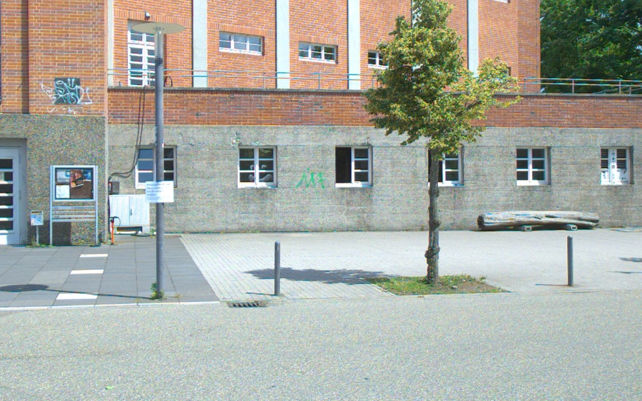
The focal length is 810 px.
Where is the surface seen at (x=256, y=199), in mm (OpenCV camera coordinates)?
(-1916, -25, 23746)

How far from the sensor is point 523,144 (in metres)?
25.7

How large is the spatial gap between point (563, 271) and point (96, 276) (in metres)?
8.51

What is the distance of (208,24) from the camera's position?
25841mm

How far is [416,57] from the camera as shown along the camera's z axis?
13166 mm

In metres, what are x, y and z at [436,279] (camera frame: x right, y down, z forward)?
(1.91, 1.24, 13.43)

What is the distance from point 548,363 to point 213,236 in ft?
51.6

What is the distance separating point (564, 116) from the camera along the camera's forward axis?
85.4ft

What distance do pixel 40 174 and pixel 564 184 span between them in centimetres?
1602

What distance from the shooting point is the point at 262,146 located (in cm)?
2398

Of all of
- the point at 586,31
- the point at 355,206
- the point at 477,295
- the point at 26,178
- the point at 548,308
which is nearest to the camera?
the point at 548,308

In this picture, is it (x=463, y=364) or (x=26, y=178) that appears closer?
(x=463, y=364)

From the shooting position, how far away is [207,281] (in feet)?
45.0

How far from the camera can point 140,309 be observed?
1084cm

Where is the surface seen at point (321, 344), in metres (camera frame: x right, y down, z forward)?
(0.01, 1.39, 8.20)

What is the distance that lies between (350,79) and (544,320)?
625 inches

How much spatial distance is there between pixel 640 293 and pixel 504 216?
41.2ft

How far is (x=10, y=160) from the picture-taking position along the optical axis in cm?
1969

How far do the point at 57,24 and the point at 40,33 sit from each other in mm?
467

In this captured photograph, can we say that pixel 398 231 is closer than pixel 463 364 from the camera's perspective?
No

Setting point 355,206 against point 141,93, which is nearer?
point 141,93

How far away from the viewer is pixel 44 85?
64.2ft

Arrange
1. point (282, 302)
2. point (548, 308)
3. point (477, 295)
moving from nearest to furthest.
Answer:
point (548, 308)
point (282, 302)
point (477, 295)
